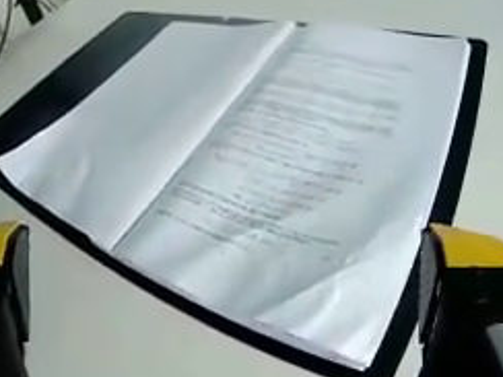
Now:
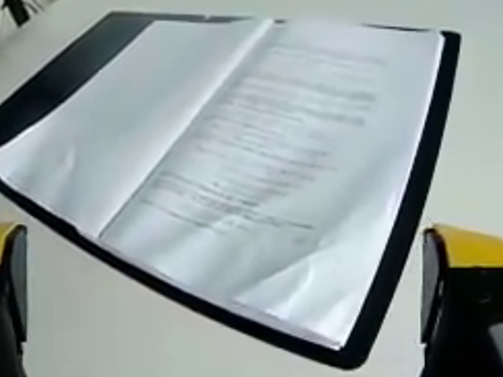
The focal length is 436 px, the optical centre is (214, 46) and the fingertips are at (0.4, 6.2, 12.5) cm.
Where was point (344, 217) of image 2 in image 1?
[372, 233]
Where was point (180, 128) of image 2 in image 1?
[199, 136]
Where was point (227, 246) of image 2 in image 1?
[250, 261]
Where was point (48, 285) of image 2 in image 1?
[58, 294]
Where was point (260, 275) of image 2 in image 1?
[285, 293]
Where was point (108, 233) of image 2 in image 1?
[124, 245]
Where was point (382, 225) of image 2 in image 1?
[410, 242]
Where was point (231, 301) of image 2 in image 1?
[254, 320]
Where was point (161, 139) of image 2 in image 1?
[180, 146]
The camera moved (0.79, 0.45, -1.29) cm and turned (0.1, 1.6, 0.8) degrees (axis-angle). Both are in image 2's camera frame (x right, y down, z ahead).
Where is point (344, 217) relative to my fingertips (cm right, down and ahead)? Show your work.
Match in image 1: (372, 233)
Lens distortion: too large to triangulate
Depth ≈ 24.2 cm
Right of the camera ≈ 7.9 cm
Down from the camera ≈ 10.4 cm
Offset = (right, down, depth) − fingertips = (7.9, 10.4, 24.2) − (0.4, 6.2, 12.5) = (7.5, 4.2, 11.7) cm
Would closing now pinch that exact spot? no
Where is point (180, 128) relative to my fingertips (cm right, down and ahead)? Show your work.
Match in image 1: (199, 136)
Lens distortion: small
Corrected for the turn = (199, 136) rotated by (-0.1, -1.6, -0.8) degrees = (188, 137)
Parallax in y = 137 − 128 = 9 px, too small to triangulate
Depth ≈ 36.4 cm
Right of the camera ≈ -2.9 cm
Down from the camera ≈ 7.0 cm
Offset = (right, down, depth) − fingertips = (-2.9, 7.0, 36.4) − (0.4, 6.2, 12.5) = (-3.3, 0.8, 23.9) cm
Would closing now pinch that exact spot? no
